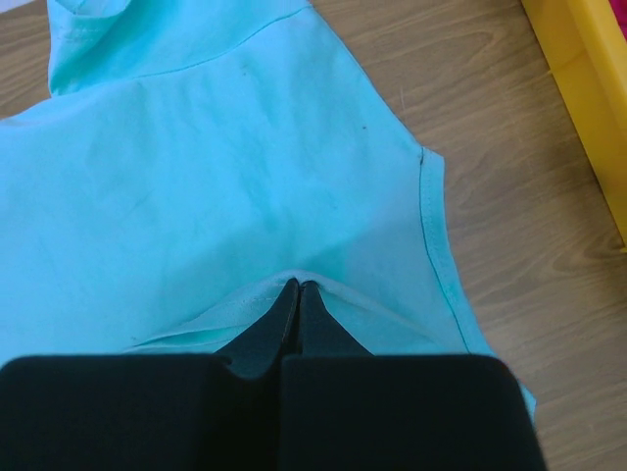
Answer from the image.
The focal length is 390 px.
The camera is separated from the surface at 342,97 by 25.7 centimeters.
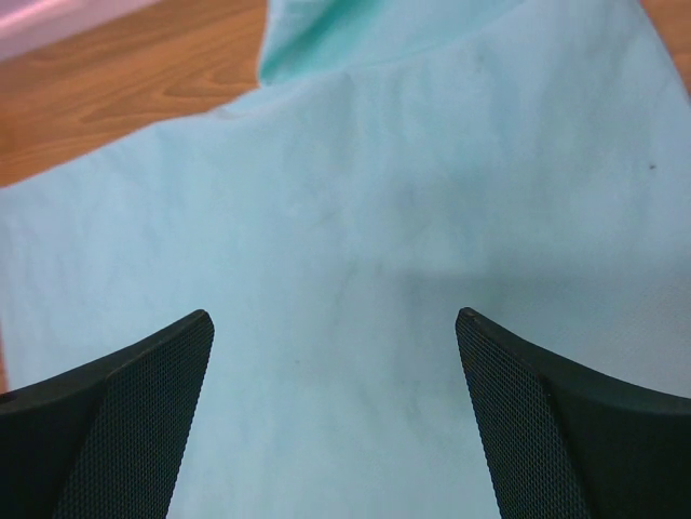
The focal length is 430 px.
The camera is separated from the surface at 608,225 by 18.6 centimeters.
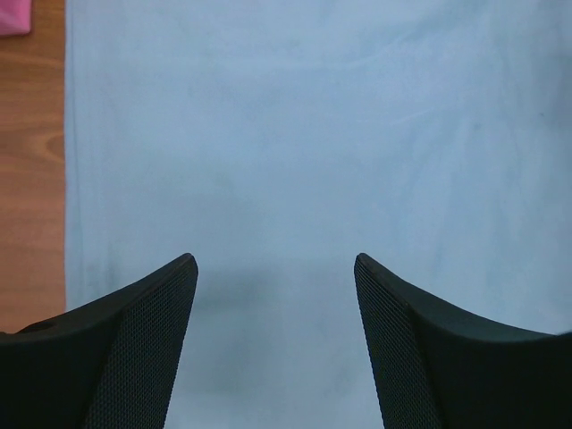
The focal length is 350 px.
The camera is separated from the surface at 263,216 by 23.5 centimeters.
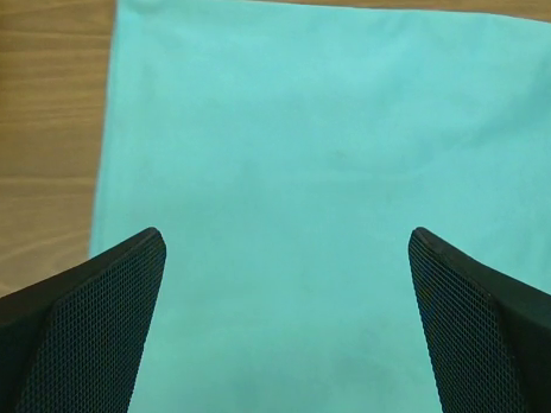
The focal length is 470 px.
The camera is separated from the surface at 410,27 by 34.5 centimeters.
